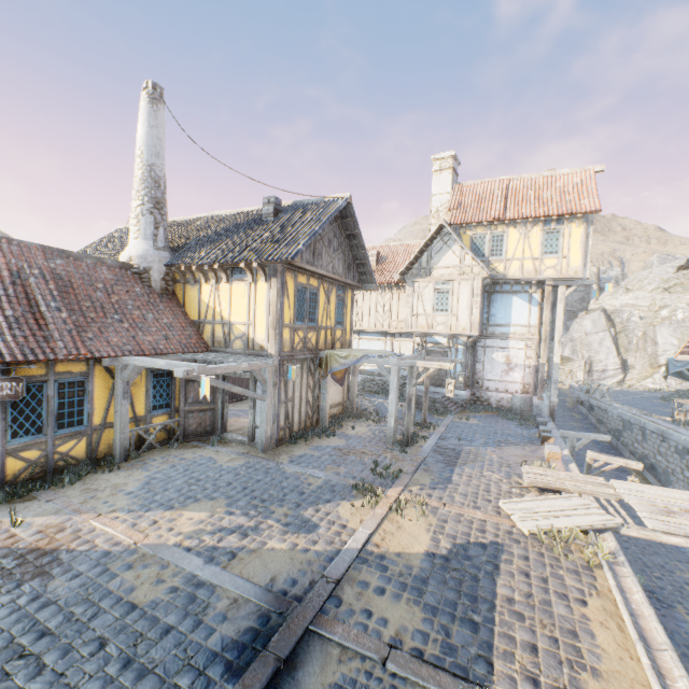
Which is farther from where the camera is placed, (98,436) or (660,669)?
(98,436)

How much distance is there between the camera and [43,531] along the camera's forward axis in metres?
6.26

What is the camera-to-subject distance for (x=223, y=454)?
1035 cm

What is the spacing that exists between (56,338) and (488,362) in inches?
714

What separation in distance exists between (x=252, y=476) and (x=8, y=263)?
26.2 feet

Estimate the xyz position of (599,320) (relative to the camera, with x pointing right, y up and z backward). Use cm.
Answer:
(3453, 328, -4672)

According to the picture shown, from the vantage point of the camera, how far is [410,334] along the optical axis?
21.5m

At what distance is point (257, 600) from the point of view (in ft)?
16.1

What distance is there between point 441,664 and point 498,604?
1.48 metres

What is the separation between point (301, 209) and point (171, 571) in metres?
11.6

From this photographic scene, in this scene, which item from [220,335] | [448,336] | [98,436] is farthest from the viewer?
[448,336]

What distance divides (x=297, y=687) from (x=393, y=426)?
862 centimetres

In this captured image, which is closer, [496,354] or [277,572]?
[277,572]

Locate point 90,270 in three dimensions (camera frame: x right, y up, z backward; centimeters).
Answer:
(-757, 220, -1029)

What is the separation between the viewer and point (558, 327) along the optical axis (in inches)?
677

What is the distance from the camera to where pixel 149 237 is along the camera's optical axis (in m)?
11.9

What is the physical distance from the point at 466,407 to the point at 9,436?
17549 mm

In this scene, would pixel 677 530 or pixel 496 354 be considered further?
pixel 496 354

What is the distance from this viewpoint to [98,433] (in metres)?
9.13

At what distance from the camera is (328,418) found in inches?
569

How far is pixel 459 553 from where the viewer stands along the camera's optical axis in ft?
20.3

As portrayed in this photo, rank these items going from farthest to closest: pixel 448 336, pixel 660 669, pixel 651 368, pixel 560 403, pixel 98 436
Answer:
pixel 651 368 → pixel 560 403 → pixel 448 336 → pixel 98 436 → pixel 660 669

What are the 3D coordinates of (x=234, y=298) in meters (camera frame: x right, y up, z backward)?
(-3.67, 1.52, -11.45)
